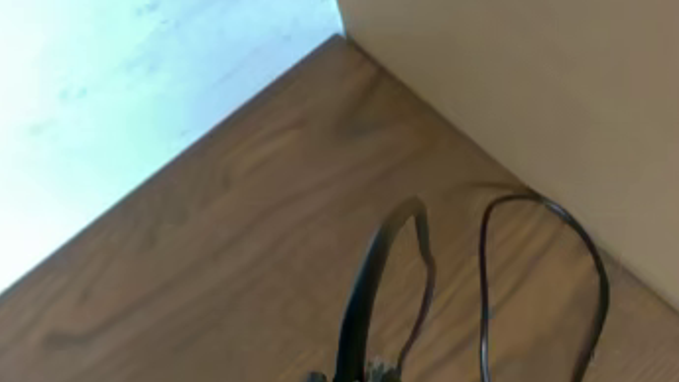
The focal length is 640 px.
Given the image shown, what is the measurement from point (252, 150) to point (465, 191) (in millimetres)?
199

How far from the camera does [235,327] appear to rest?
0.523 m

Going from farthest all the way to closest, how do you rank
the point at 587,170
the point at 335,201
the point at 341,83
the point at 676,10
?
the point at 341,83 → the point at 335,201 → the point at 587,170 → the point at 676,10

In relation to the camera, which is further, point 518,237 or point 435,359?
point 518,237

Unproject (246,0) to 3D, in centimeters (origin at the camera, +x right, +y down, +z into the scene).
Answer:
(-7.8, -16.0, 53.8)

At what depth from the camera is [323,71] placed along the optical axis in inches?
24.76

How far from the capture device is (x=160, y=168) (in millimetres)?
603

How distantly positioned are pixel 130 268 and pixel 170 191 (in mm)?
79

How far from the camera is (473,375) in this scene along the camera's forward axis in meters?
0.480

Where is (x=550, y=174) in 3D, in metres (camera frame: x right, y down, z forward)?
(0.164, -0.013, 0.501)

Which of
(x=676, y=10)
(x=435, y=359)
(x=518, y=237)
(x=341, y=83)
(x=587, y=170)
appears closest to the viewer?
(x=676, y=10)

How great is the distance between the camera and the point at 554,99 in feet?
1.417

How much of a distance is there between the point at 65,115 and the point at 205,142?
0.148m

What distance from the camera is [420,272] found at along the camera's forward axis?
0.523m

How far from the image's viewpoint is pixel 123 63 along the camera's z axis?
494mm

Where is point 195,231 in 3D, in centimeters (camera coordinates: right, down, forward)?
(-12.8, 3.6, 56.9)

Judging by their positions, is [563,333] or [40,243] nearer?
[563,333]

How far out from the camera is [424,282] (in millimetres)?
518

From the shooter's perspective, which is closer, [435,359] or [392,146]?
[435,359]

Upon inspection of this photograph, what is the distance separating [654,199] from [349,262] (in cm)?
23.6

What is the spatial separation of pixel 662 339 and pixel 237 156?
38.5 cm

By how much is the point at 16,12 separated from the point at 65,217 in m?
0.207

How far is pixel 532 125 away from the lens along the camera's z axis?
0.477m
